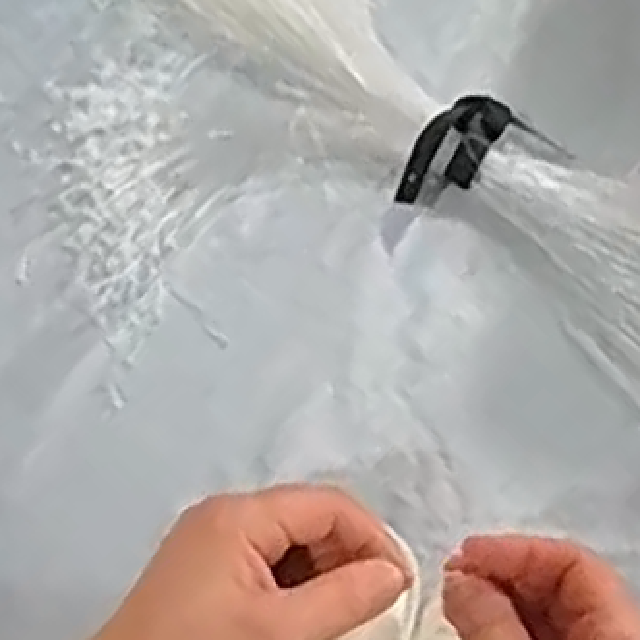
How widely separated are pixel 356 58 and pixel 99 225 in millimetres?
180

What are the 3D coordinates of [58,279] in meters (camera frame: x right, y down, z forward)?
(-0.128, -0.020, 0.602)

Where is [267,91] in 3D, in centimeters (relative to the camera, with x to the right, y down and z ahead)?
(-2.8, -12.6, 67.3)

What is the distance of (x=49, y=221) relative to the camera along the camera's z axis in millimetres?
619

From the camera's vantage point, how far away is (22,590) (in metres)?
0.52

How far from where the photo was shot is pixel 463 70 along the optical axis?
2.308 feet

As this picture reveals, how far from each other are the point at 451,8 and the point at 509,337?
0.793ft

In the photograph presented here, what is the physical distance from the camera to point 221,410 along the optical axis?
1.848 feet

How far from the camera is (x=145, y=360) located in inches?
22.77

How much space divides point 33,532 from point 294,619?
17.2cm

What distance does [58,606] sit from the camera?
1.704 feet

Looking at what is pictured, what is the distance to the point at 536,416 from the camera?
575 mm

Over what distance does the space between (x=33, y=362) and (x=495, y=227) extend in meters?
0.24

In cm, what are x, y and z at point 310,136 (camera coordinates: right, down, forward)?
(-0.5, -9.9, 65.8)

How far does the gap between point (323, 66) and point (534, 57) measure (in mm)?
133

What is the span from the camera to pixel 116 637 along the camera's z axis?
0.41 m

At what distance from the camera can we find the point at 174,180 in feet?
2.08
